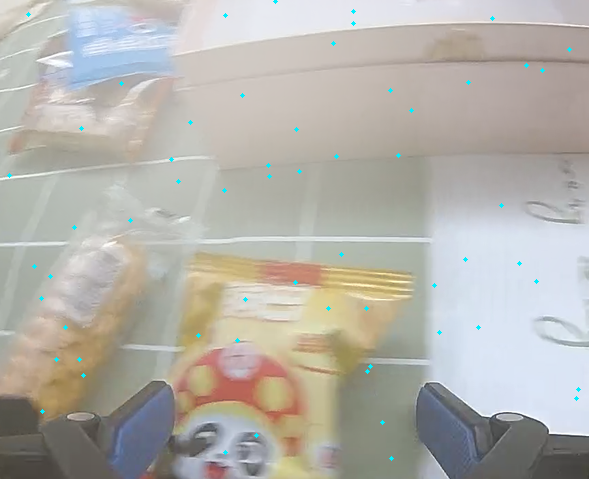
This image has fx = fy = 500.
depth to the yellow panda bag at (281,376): 12.6 cm
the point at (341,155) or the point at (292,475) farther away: The point at (341,155)
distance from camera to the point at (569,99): 18.1 cm
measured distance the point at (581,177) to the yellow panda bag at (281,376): 15.8 cm
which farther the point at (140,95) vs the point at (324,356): The point at (140,95)
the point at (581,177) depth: 19.5 cm
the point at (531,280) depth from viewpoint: 17.6 cm
